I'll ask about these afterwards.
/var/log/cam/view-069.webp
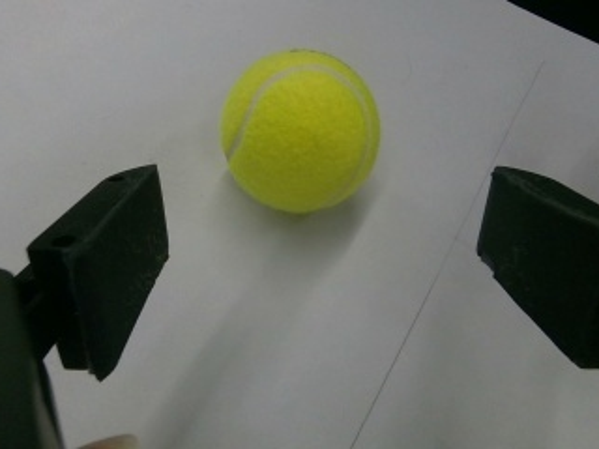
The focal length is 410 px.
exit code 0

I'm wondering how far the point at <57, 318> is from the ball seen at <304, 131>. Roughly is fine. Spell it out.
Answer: Ninety-eight millimetres.
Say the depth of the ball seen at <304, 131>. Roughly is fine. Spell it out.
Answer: One hundred forty-three millimetres.
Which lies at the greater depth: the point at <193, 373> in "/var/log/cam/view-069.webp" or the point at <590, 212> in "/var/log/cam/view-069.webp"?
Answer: The point at <193, 373> in "/var/log/cam/view-069.webp".
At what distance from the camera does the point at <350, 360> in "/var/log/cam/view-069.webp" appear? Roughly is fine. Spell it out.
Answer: One hundred sixty millimetres.
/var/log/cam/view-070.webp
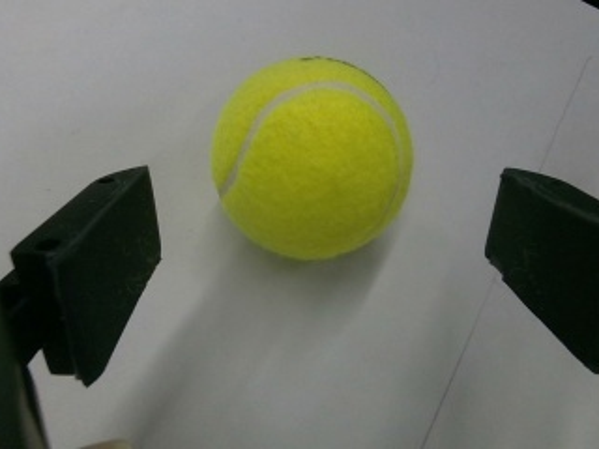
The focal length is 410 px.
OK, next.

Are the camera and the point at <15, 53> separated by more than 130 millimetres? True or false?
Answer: True.
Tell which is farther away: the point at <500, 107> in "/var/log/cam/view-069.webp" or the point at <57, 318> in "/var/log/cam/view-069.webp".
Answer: The point at <500, 107> in "/var/log/cam/view-069.webp".
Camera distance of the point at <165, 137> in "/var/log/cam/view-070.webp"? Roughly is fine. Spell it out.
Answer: One hundred seventy-three millimetres.
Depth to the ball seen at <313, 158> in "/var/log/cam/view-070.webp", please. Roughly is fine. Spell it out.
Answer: One hundred nine millimetres.
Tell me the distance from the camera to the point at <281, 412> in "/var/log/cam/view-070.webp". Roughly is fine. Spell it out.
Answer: One hundred thirty millimetres.
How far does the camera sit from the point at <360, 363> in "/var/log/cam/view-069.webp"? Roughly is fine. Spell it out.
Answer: One hundred sixty millimetres.
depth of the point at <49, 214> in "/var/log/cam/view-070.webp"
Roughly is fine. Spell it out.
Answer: One hundred forty-eight millimetres.
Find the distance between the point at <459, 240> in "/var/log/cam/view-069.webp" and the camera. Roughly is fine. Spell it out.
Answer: Two hundred millimetres.
